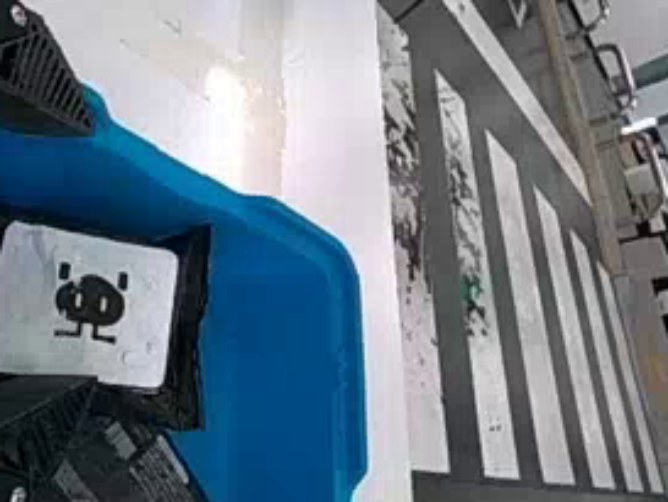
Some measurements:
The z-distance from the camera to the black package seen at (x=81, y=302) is 183 mm.
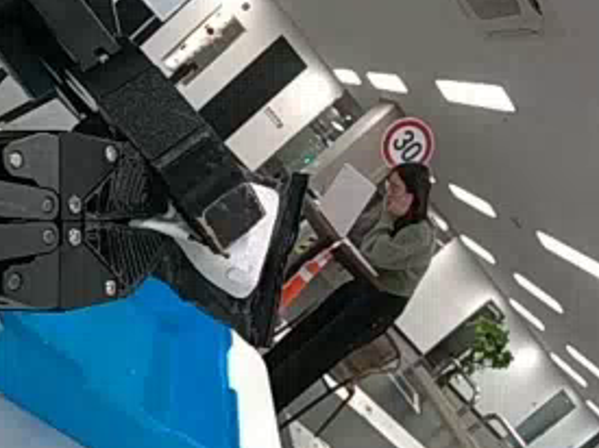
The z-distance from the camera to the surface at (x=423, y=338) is 7071 mm.
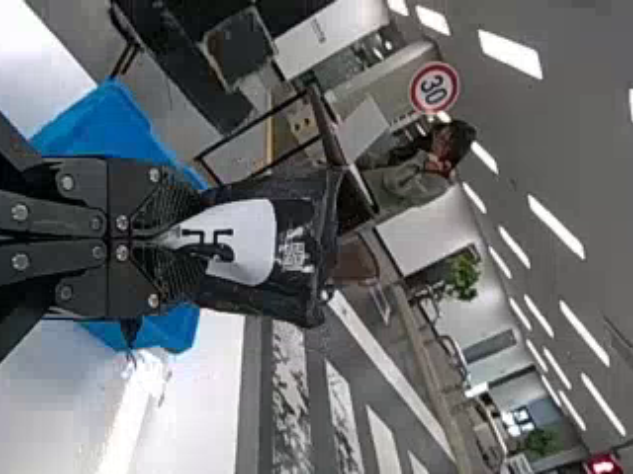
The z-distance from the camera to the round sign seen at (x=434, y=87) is 3525 mm.
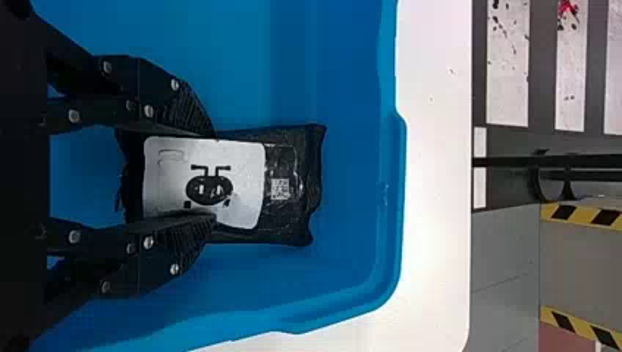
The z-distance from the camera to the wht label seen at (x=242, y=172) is 194 mm.
